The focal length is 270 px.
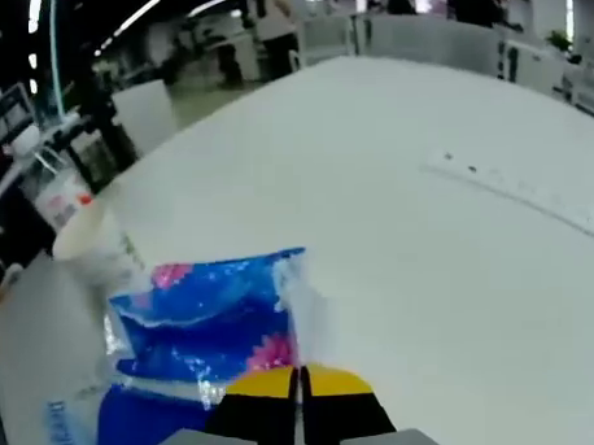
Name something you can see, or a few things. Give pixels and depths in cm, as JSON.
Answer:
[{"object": "thin ruler-like strip", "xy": [524, 199], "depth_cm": 22.0}, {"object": "cup", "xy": [96, 240], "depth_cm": 16.2}]

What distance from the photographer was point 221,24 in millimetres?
3463

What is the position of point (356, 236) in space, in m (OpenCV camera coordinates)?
(0.049, 0.012, 0.226)

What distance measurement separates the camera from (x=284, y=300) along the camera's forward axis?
0.134 meters

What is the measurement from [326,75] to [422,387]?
70.0cm

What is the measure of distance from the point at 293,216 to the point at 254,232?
0.039 metres

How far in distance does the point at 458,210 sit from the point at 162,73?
16.512 ft

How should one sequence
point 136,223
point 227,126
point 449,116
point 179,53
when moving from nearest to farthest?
point 136,223
point 449,116
point 227,126
point 179,53

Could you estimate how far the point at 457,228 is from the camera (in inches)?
8.31

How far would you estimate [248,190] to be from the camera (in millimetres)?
303

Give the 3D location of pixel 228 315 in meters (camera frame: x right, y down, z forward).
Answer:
(-0.036, 0.049, 0.137)

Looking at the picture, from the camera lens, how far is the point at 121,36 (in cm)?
322.4

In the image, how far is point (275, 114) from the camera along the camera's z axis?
1.534ft

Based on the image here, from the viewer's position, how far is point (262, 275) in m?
0.144

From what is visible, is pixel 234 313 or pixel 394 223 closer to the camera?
pixel 234 313

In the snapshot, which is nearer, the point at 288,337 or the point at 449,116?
the point at 288,337

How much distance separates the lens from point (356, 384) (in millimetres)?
83

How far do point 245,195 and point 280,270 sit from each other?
0.554 feet
